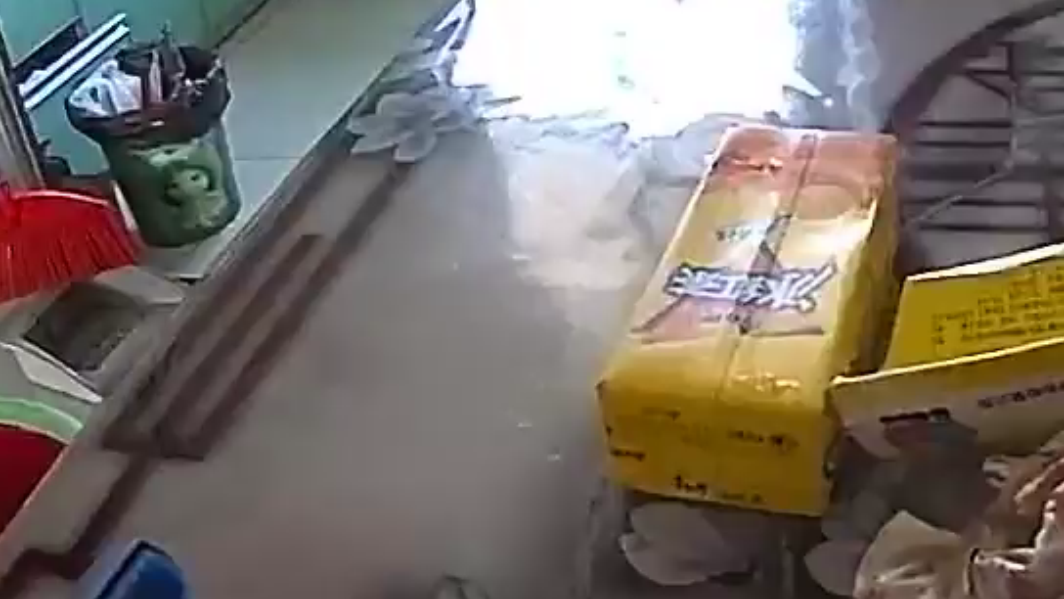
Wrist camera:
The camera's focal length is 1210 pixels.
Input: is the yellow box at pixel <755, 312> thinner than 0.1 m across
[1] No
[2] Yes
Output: [2] Yes
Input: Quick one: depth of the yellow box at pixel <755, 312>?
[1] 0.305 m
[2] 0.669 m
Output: [1] 0.305 m
